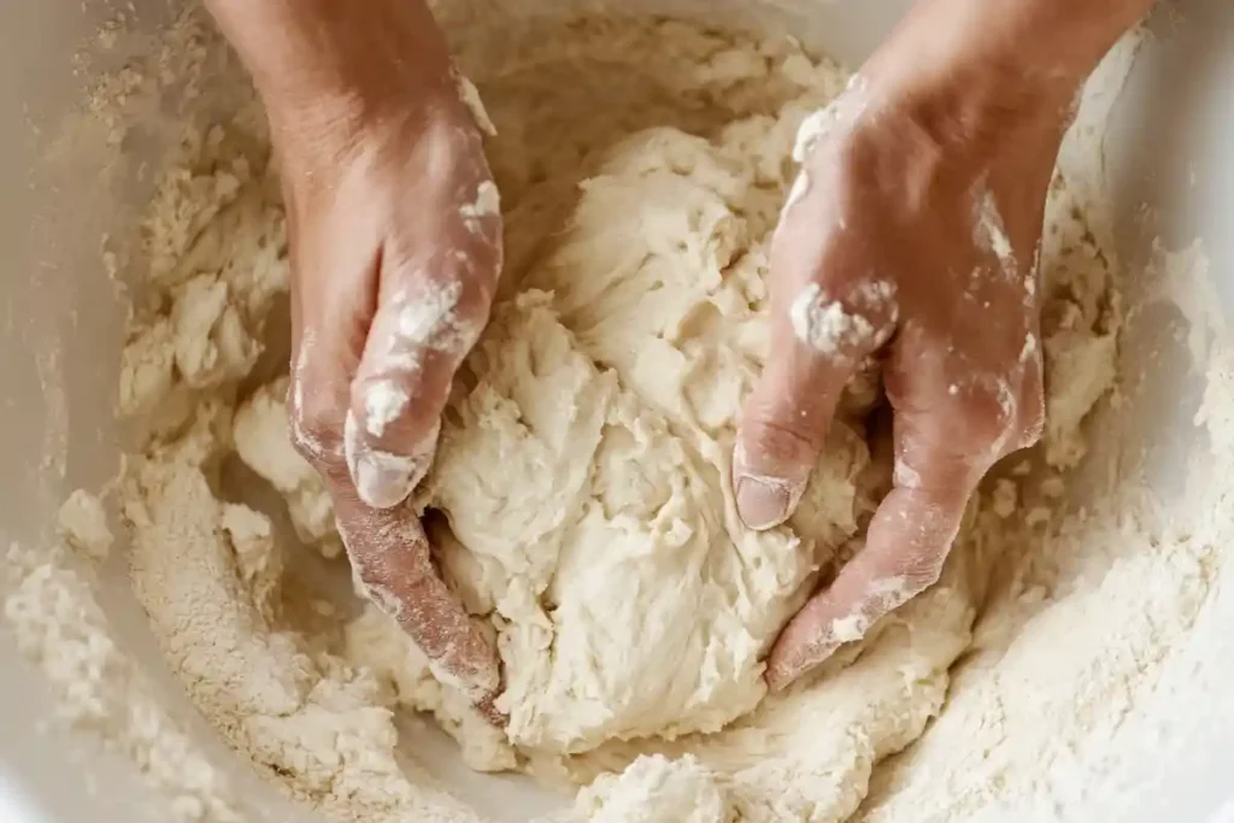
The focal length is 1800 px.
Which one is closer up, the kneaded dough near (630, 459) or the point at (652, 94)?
kneaded dough near (630, 459)
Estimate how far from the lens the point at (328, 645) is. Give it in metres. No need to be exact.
0.58
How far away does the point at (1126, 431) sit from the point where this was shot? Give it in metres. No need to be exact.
0.55
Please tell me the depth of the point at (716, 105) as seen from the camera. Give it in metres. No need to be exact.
0.61
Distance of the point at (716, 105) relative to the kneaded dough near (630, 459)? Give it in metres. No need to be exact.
0.15
